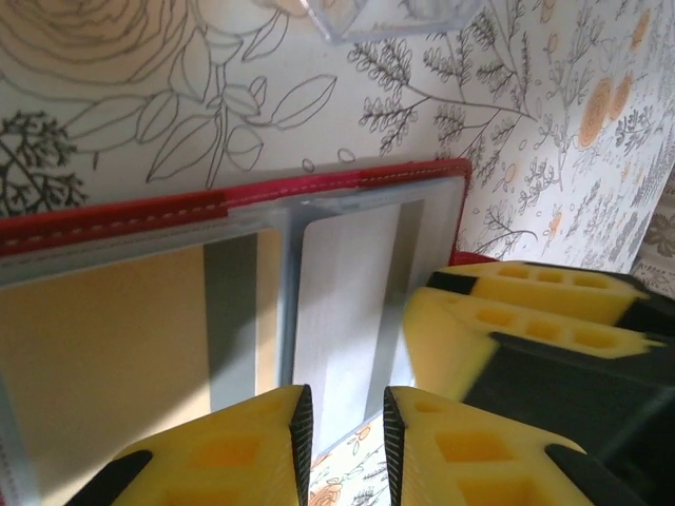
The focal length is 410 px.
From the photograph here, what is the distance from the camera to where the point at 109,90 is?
0.224 ft

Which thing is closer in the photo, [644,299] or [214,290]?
[214,290]

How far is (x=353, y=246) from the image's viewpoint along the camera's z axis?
11.3 centimetres

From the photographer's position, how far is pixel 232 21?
78 millimetres

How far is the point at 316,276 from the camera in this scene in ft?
0.351

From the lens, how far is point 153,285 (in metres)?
0.077

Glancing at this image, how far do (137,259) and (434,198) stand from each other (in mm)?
91

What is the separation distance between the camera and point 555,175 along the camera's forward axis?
0.750 feet

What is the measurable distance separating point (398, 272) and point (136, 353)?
80mm

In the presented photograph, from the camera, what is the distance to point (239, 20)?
0.079 m

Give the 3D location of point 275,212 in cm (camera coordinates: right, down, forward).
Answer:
(-1.5, -0.9, 9.3)

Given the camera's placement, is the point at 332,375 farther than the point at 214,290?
Yes

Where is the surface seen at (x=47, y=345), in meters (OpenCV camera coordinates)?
(-0.049, 0.015, 0.068)

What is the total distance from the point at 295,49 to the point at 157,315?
63 mm

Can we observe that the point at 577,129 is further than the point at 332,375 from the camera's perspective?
Yes

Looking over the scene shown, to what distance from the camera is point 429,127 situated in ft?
0.435

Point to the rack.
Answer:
[390, 14]

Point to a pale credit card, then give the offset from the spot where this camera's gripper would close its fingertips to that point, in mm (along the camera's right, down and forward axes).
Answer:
[343,296], offset (-1, -22, 24)

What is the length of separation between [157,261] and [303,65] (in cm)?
5.3
